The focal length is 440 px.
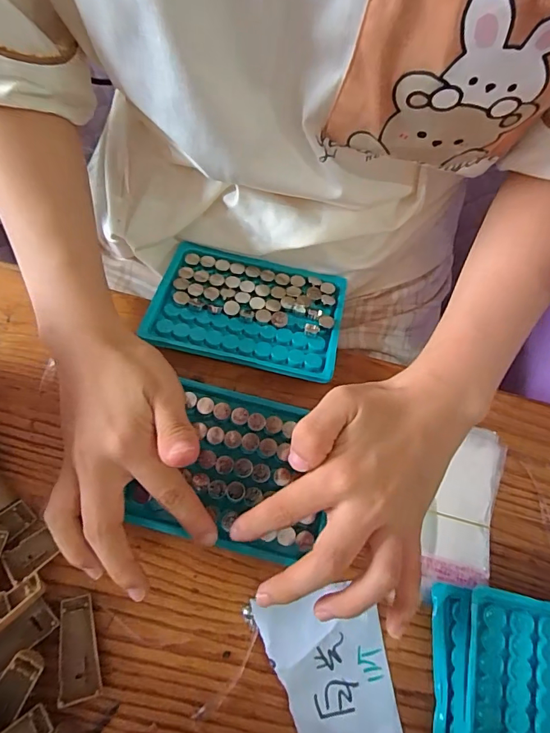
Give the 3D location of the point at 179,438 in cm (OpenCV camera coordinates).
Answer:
(-4.8, 3.7, 22.2)

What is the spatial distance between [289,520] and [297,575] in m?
0.027

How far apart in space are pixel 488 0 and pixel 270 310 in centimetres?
19.4

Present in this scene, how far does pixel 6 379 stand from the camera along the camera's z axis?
0.975 feet

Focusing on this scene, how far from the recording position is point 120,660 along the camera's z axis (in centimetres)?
24.4

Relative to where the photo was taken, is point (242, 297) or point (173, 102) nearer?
point (173, 102)

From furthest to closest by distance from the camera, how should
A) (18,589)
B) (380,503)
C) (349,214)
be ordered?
(349,214)
(18,589)
(380,503)

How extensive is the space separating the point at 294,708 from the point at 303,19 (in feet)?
1.130

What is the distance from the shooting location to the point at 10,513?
0.859 feet

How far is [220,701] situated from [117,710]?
5.6 cm

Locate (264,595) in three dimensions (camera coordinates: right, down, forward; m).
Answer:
(-0.005, 0.114, 0.216)

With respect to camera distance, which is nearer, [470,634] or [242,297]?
[470,634]

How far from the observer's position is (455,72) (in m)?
0.185

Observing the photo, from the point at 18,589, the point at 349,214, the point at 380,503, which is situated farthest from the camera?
the point at 349,214

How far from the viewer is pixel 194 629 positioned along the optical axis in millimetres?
250

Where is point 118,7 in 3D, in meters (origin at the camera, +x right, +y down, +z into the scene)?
(-0.070, -0.161, 0.195)

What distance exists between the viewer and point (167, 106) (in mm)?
234

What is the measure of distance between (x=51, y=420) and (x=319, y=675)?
0.225 m

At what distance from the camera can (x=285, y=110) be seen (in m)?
0.240

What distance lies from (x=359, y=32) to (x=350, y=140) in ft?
0.183

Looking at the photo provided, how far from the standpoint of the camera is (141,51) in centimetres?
21.3

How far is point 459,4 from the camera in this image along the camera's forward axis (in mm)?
163

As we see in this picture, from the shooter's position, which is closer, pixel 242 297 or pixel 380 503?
pixel 380 503
